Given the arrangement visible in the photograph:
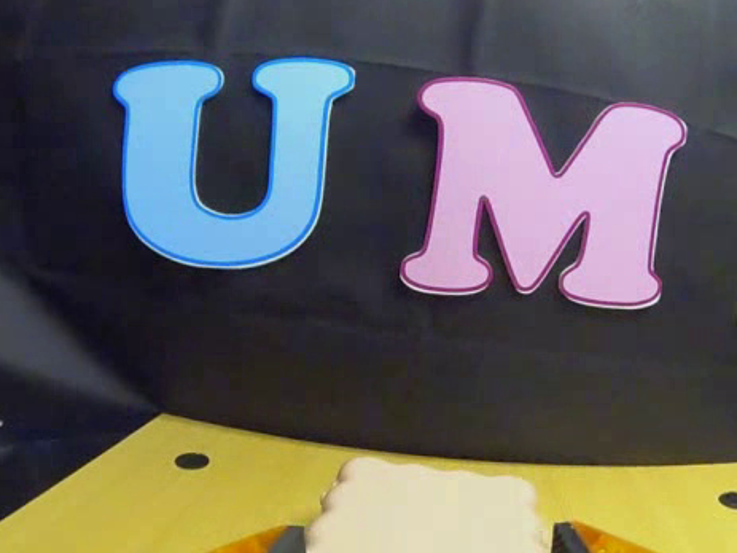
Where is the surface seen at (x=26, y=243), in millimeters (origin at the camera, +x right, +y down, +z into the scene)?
(-583, -70, 723)

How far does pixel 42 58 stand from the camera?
2.050ft

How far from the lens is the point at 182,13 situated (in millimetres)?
596

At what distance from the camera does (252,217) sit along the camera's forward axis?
65.0cm

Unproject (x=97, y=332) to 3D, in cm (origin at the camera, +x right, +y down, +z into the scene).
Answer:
(-46.7, 10.1, 78.3)

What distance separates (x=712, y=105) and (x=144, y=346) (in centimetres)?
96.1

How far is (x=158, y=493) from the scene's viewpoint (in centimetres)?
63.8

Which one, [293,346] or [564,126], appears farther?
[293,346]

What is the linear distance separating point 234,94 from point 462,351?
1.651 ft

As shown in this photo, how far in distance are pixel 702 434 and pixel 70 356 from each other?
1104mm

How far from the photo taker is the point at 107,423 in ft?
2.74

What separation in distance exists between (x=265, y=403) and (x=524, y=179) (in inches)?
22.27

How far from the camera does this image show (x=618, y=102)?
1.865 ft

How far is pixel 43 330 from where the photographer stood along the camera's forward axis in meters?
0.76

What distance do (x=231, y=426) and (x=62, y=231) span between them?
18.88 inches

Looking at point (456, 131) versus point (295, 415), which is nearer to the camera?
point (456, 131)

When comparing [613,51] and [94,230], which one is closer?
[613,51]

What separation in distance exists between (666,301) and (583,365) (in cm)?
16.0

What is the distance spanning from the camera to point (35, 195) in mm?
690

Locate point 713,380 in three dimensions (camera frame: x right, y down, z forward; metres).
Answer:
(0.533, 0.181, 0.646)

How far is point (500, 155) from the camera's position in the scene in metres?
0.60
